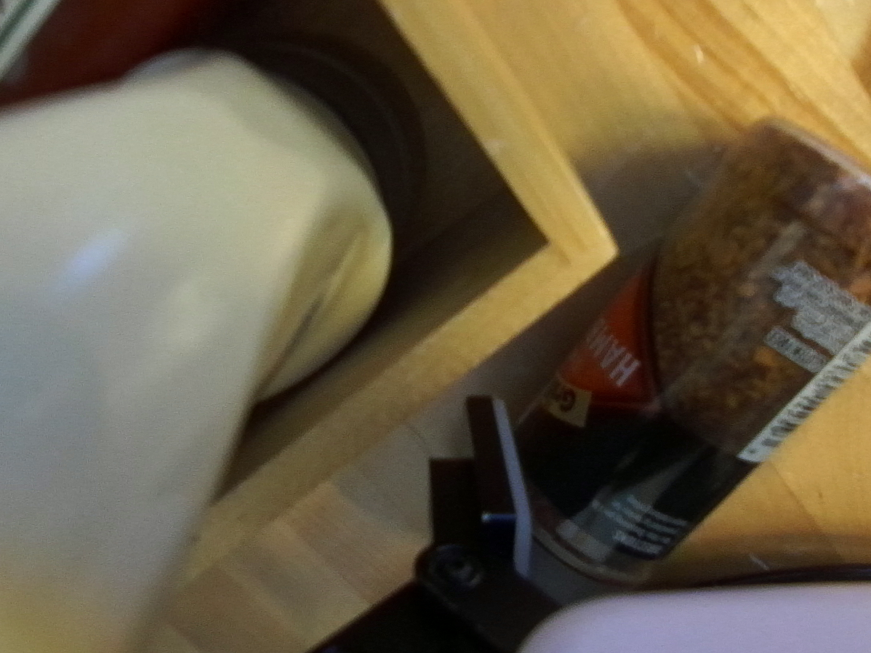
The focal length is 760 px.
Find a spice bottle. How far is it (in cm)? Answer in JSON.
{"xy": [802, 259], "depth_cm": 12.8}
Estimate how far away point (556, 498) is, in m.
0.157
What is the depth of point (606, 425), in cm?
15.0
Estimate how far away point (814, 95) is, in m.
0.154
